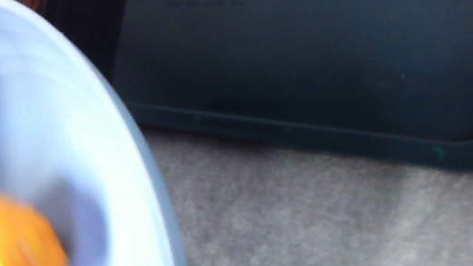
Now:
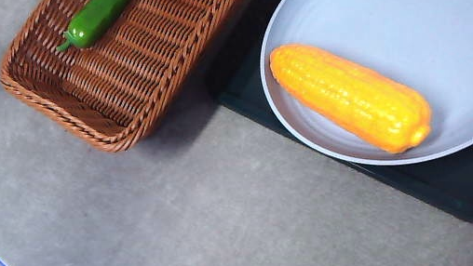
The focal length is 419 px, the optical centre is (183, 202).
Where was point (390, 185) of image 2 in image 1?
[318, 155]
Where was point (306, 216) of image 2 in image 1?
[219, 242]
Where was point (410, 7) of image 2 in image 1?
out of view
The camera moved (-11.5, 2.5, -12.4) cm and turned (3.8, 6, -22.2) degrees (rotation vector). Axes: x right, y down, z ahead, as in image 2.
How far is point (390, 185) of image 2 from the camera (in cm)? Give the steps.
Match in image 1: (318, 155)
Lens distortion: small
Corrected for the turn = (318, 155) rotated by (-3.8, -6, 22.2) degrees = (274, 228)
Shift in x = 274 - 390 = -116 px
Pixels from centre = 274 - 183 = 91 px
Depth = (focal length * move right - pixels from centre * move ahead) / shift = (419 * (-11.5) - 91 * (-12.4)) / (-116) = (-4818.5 - (-1128.4)) / (-116) = -3690.1 / (-116) = 31.8 cm
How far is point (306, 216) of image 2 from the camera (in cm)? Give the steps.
Match in image 1: (219, 242)
Lens distortion: small
Corrected for the turn = (219, 242) rotated by (-3.8, -6, 22.2) degrees = (153, 272)
Shift in x = 153 - 306 = -153 px
Pixels from centre = 153 - 183 = -30 px
Depth = (focal length * move right - pixels from centre * move ahead) / shift = (419 * (-11.5) - (-30) * (-12.4)) / (-153) = (-4818.5 - 372) / (-153) = -5190.5 / (-153) = 33.9 cm
